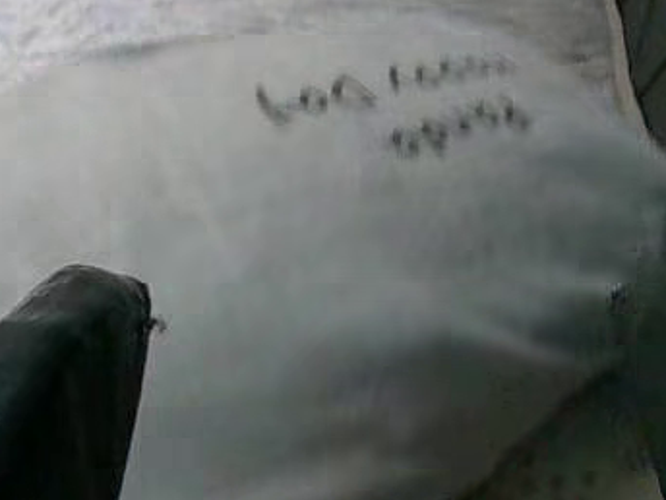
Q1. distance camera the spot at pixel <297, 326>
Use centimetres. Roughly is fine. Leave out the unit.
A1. 28

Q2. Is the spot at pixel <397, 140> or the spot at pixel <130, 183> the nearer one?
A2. spot at pixel <130, 183>

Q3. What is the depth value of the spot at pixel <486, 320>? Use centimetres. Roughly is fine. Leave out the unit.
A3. 32

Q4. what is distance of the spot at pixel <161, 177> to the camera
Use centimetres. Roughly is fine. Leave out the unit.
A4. 30

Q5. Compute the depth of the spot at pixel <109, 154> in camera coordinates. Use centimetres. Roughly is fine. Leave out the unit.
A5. 31

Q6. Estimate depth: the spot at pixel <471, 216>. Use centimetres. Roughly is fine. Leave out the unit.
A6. 34

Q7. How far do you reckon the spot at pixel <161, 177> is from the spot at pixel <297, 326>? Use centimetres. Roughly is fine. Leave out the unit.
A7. 8

